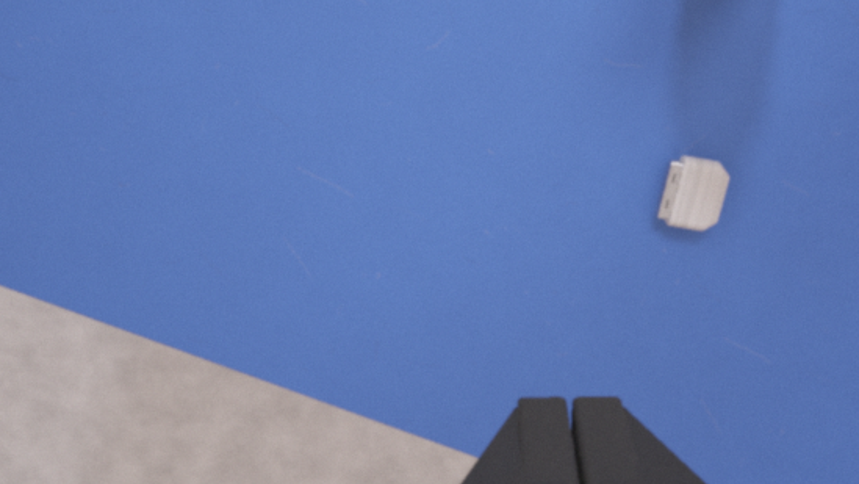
Can you tell me the distance from the gripper's fingers to the plug, in millimeters?
Answer:
278
What's the forward offset of the point at (557, 101) from the fingertips along the tool axis, in millimeters?
Answer:
269
